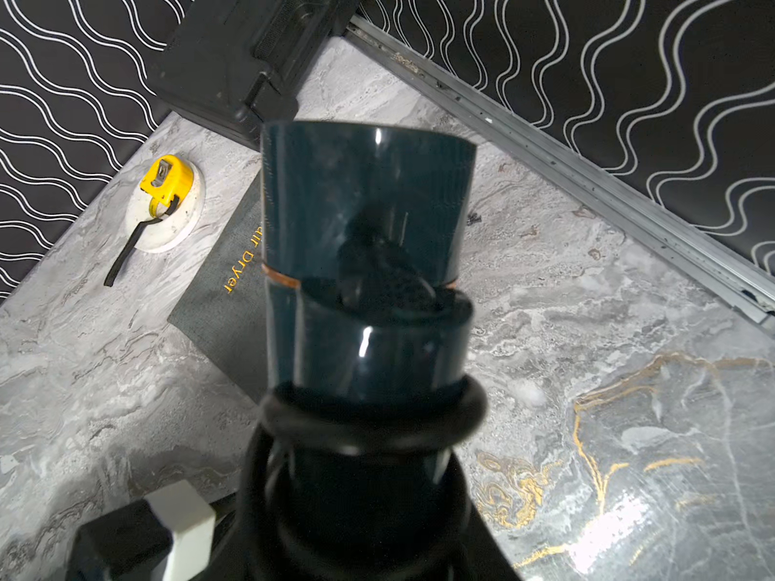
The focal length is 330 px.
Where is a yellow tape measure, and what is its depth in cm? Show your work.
Location: (167, 180)
Edges: (148, 194), (190, 167)
Apparent size = √((190 - 148)² + (194 - 167)²) = 50 px
Physical size ≈ 6.0 cm
Distance = focal length · physical size / apparent size = 330 · 6.0 / 50 = 39.6 cm
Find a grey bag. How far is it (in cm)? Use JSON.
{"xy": [219, 313], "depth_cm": 35.8}
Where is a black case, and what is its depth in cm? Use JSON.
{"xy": [235, 61], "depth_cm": 36.5}
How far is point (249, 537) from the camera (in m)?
0.061
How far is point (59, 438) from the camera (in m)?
0.387
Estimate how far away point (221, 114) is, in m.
0.353
